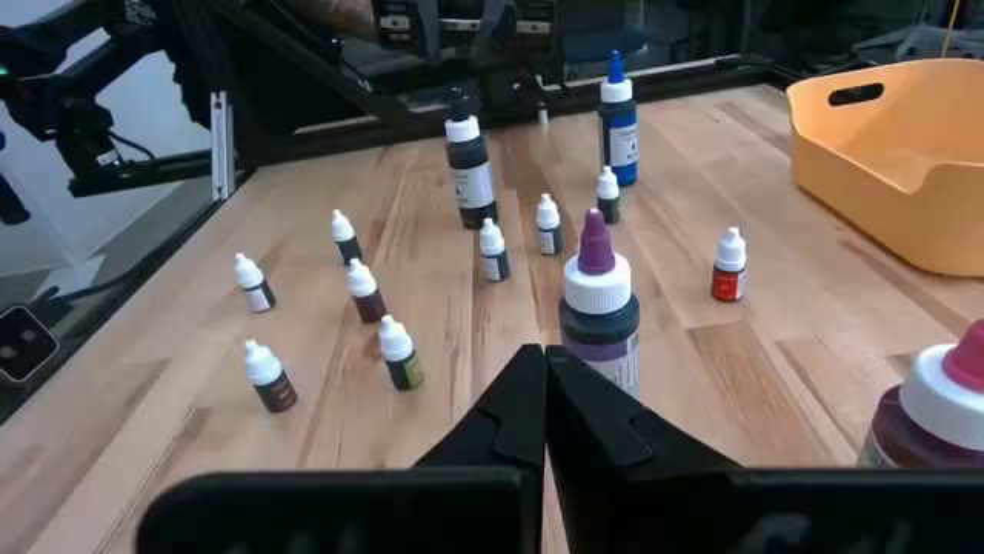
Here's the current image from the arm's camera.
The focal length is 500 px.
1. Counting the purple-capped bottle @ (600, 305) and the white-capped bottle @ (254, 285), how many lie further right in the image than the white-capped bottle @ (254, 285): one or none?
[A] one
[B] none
[A] one
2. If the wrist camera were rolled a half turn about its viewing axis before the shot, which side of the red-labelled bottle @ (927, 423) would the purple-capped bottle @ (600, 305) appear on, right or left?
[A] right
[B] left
[A] right
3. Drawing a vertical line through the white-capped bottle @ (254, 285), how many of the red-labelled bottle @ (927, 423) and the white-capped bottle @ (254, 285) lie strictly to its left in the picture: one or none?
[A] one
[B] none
[B] none
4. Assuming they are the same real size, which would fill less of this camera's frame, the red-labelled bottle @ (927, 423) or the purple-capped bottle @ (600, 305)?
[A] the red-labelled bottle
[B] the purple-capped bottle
[B] the purple-capped bottle
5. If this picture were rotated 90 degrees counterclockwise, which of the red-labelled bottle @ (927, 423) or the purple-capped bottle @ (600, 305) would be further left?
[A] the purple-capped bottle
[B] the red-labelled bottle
[A] the purple-capped bottle
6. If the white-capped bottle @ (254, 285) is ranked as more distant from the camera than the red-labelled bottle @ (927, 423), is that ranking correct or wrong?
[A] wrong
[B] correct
[B] correct
